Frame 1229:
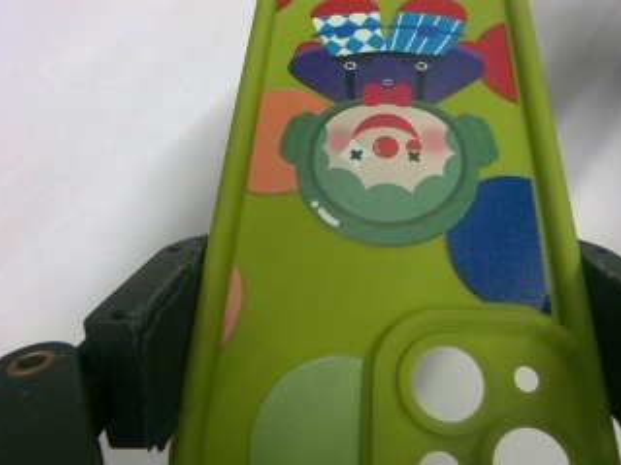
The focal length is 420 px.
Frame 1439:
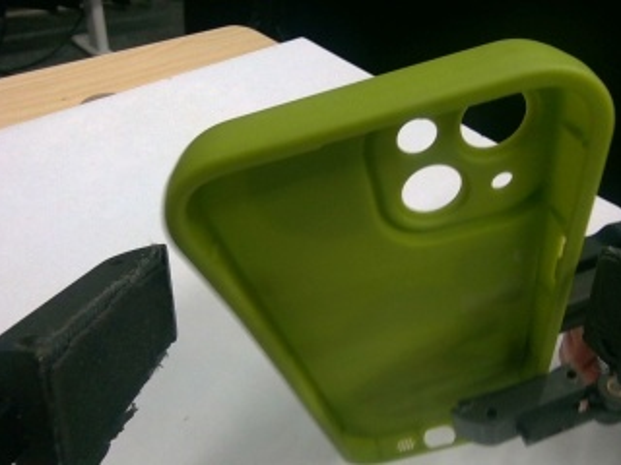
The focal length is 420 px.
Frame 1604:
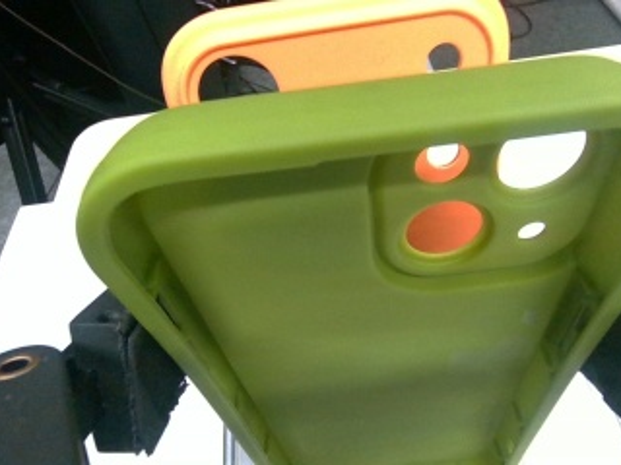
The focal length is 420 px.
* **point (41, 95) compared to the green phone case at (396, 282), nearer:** The green phone case at (396, 282)
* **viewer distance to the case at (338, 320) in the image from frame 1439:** 0.117 m
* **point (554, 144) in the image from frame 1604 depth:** 0.243 m
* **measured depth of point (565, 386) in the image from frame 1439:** 0.119 m
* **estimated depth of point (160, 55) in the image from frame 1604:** 1.118 m
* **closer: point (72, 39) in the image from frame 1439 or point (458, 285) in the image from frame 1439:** Point (458, 285) in the image from frame 1439
